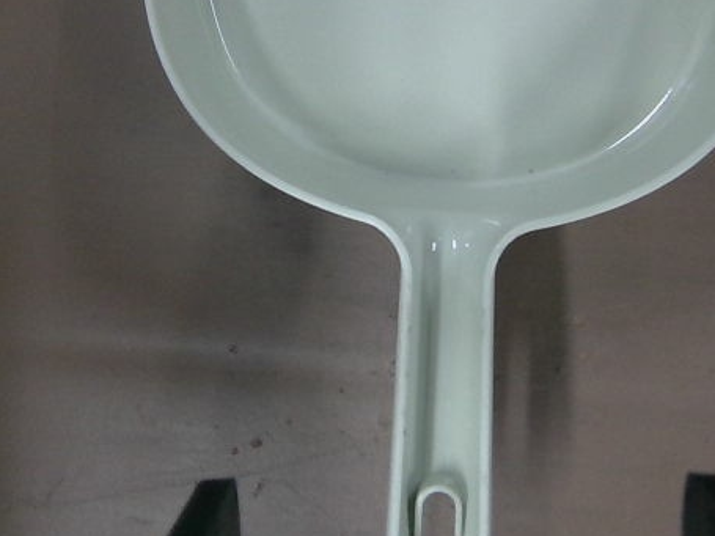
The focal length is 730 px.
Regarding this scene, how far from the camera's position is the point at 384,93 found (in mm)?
289

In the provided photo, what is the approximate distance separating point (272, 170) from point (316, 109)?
0.196ft

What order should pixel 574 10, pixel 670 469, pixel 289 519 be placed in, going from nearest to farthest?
pixel 574 10
pixel 670 469
pixel 289 519

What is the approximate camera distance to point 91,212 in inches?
12.21

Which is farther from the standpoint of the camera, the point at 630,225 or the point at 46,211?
the point at 46,211

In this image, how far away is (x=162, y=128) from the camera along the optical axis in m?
0.303

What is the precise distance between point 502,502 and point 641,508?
0.057 m

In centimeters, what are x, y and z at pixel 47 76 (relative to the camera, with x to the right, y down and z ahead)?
(-12.7, -7.9, 30.5)

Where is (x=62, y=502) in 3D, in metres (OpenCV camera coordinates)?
(-0.126, 0.100, 0.327)

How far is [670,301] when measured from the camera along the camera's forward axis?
0.946 feet

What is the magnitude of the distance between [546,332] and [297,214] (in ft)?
0.368

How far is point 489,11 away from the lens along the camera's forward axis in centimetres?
28.1

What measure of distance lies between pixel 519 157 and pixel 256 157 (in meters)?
0.105

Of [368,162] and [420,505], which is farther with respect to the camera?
[368,162]

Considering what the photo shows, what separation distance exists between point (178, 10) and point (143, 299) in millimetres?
119

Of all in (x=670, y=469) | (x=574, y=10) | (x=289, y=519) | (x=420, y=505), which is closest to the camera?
(x=420, y=505)

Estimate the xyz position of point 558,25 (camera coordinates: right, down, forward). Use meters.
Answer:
(0.079, -0.095, 0.278)

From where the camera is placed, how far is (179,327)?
0.312 meters

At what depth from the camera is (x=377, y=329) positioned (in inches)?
11.92

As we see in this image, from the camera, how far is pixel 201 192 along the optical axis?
304mm

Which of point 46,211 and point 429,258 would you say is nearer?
point 429,258

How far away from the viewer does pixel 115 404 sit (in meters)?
0.319

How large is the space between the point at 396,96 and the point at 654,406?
0.536 ft
